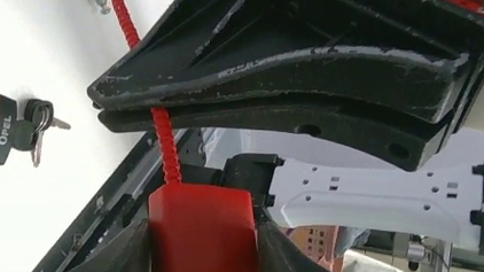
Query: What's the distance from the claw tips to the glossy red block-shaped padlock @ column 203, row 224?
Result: 1.5 centimetres
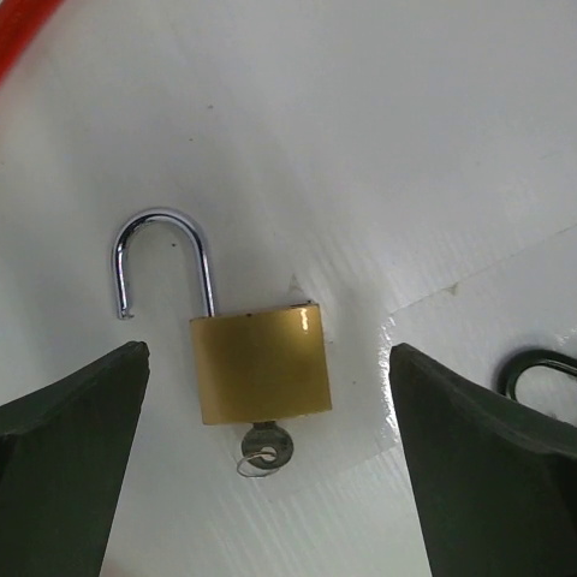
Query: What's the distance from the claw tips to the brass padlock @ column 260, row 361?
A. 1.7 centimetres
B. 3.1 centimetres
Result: A.
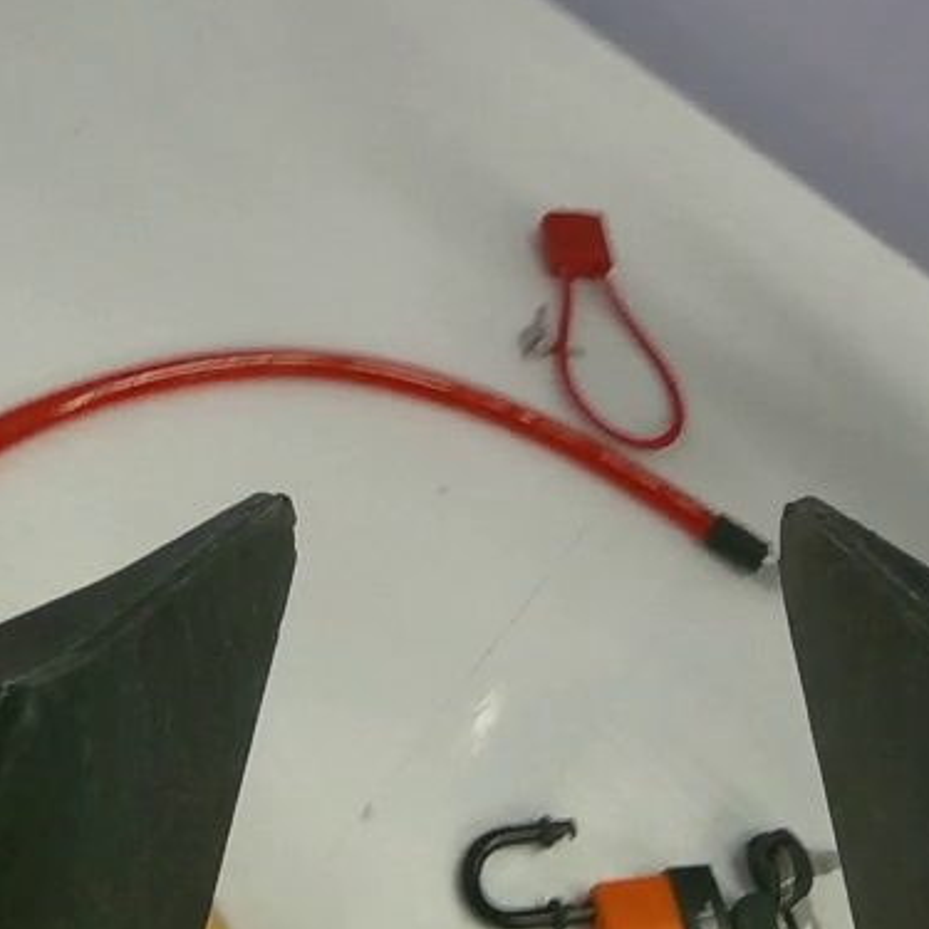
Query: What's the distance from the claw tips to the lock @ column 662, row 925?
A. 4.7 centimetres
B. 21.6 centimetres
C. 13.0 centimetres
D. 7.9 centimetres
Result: B.
